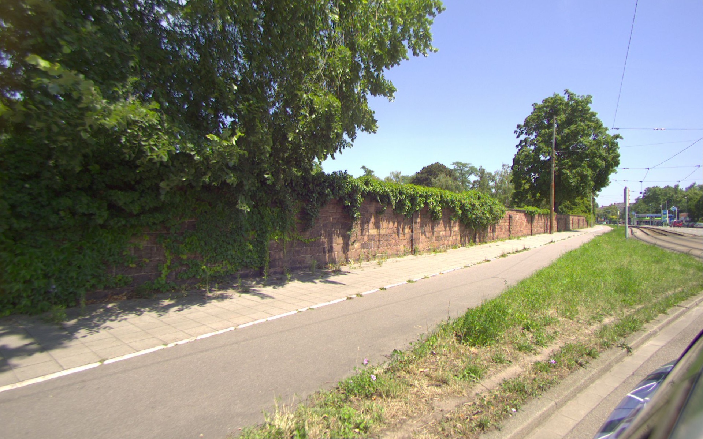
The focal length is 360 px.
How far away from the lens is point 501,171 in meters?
78.9

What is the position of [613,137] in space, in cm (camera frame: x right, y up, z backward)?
(3037, 858, -4145)

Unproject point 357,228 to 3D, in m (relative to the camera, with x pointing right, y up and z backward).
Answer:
(0.32, -0.39, -10.72)

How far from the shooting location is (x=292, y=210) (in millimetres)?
8657

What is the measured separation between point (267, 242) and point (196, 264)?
158 cm

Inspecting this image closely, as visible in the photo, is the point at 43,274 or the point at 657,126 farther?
the point at 657,126

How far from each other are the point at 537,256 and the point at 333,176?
30.4 feet

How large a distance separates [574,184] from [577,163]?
252cm

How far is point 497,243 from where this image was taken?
19.6 metres

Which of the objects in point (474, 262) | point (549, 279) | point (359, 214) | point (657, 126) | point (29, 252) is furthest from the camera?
point (657, 126)

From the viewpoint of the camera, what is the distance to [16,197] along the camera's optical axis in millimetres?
4456

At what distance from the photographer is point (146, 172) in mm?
5601

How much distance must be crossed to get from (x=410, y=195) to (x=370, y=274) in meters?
4.83

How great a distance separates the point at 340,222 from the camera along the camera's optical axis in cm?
1010

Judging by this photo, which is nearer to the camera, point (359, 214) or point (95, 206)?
point (95, 206)

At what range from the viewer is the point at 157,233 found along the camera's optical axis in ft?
20.2

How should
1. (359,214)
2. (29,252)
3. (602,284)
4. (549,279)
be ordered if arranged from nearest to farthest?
(29,252) → (602,284) → (549,279) → (359,214)

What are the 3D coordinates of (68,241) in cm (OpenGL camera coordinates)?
(-390, -35, -509)

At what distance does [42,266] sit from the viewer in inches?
185

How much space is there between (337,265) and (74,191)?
6072mm

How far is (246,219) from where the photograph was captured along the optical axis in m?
7.45

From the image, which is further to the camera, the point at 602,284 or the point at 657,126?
the point at 657,126

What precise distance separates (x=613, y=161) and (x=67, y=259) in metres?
50.4
